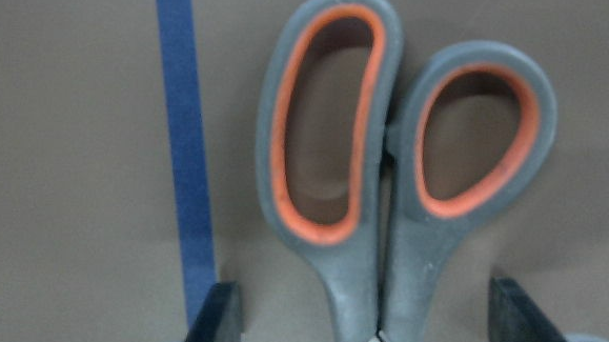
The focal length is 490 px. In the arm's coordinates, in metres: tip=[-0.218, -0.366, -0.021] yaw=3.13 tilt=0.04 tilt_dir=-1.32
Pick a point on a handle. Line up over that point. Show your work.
Handle: pixel (340, 248)
Going straight down, the gripper lands at: (361, 299)
Gap right in the image ≈ -0.006 m
Gap up in the image ≈ 0.026 m
Image right, in the arm's axes = (cos(yaw), sin(yaw)) = (cos(3.13), sin(3.13)) = (-1.000, 0.012)
Image up, in the arm's axes = (-sin(yaw), cos(yaw)) = (-0.012, -1.000)
Move = gap right × image right + gap up × image up = -0.006 × (-1.000, 0.012) + 0.026 × (-0.012, -1.000) = (0.006, -0.026) m
New position = tip + move = (-0.218, -0.366) + (0.006, -0.026) = (-0.212, -0.392) m
Distance to move = √(0.006² + (-0.026)²) = 0.027 m
Lined up to begin with (within 0.02 m)? 0.027 ≥ 0.02, so no
